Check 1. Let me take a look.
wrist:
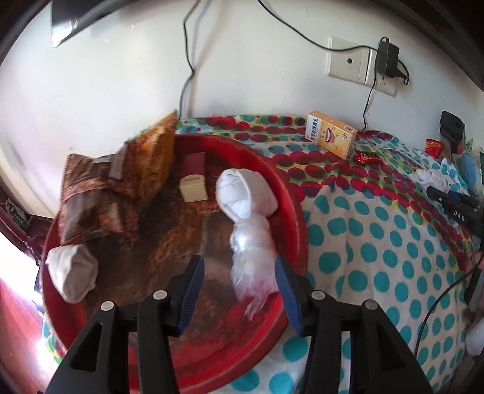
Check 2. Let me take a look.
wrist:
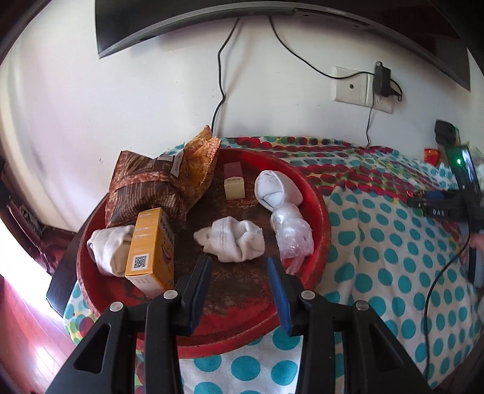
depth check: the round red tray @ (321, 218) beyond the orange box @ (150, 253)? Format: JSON {"estimate": true}
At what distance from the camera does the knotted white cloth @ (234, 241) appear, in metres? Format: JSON {"estimate_m": 0.178}
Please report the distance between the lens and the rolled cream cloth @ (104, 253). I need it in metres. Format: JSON {"estimate_m": 0.164}
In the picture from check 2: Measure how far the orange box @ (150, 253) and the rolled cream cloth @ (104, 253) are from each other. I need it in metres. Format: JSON {"estimate_m": 0.073}
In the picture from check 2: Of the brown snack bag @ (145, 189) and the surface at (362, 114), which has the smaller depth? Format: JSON {"estimate": "brown snack bag @ (145, 189)"}
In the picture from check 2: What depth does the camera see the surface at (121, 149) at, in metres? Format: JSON {"estimate_m": 0.492}
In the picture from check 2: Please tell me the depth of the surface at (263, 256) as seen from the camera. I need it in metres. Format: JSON {"estimate_m": 0.200}
